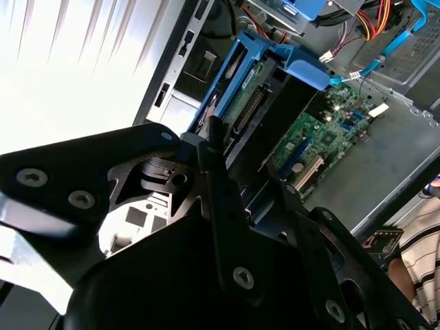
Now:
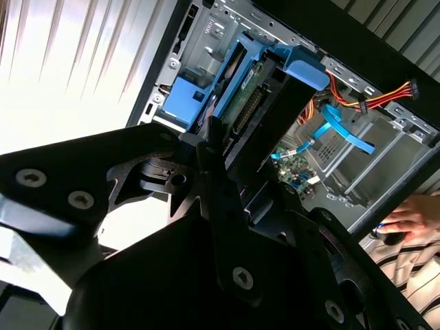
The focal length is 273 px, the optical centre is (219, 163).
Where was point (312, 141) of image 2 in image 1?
[382, 59]
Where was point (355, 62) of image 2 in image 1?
out of view
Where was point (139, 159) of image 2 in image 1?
on the gripper
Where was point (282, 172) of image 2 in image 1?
[335, 107]
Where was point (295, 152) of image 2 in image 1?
[358, 75]
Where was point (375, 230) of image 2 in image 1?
[427, 186]
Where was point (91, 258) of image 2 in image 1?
on the gripper
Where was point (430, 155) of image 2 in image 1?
out of view
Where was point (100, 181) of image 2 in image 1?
on the gripper
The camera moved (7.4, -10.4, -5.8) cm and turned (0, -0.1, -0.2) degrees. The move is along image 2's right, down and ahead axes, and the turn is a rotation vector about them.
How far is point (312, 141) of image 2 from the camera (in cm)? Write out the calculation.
In image 1: (382, 59)
Lens distortion: small
Corrected for the turn = (382, 59) rotated by (0, 0.1, 0.2) degrees = (383, 59)
Parallax in y = 59 - 141 = -82 px
Pixels from centre = 59 - 163 = -104 px
Depth = (focal length * move down - pixels from centre * move ahead) / parallax = (273 * (-10.4) - (-104) * (-5.8)) / (-82) = (-2839.2 - 603.2) / (-82) = -3442.4 / (-82) = 42.0 cm
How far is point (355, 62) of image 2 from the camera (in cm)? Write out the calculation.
In image 1: out of view, so can't triangulate
Estimated depth: about 26.3 cm
